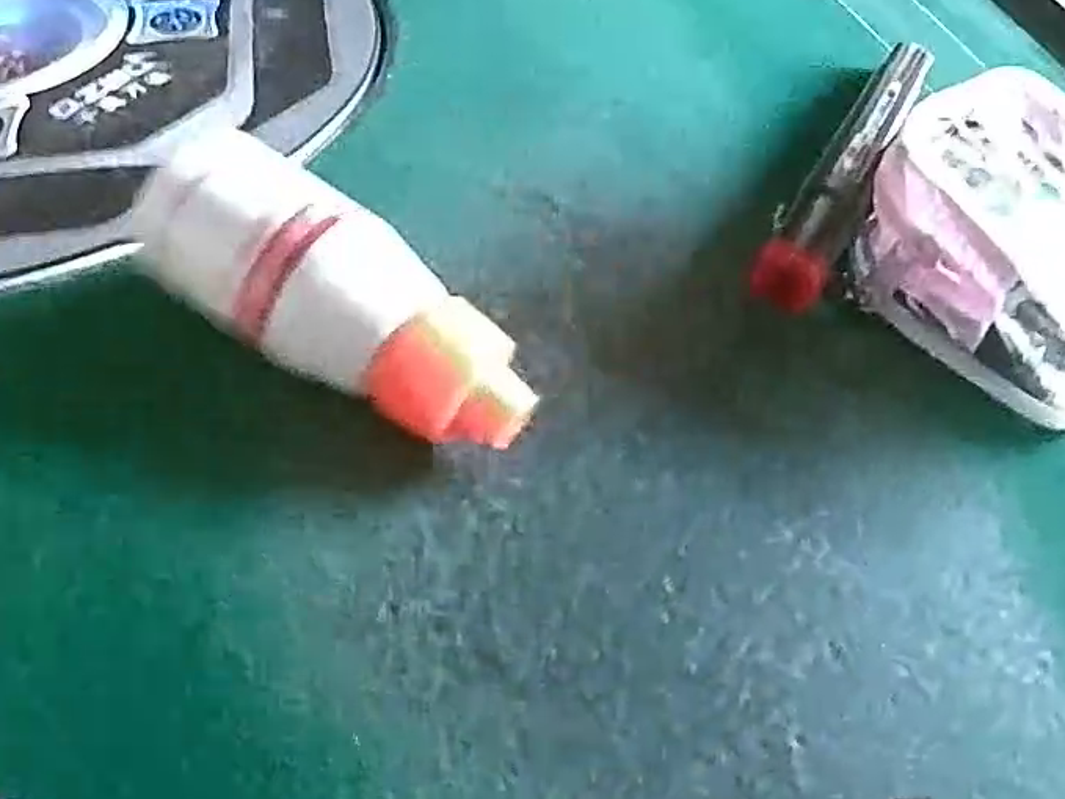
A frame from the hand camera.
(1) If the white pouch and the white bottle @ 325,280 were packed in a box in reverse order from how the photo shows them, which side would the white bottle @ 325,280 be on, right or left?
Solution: right
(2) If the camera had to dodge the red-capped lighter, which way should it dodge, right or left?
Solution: left
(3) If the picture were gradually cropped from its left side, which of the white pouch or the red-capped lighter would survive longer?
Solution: the white pouch
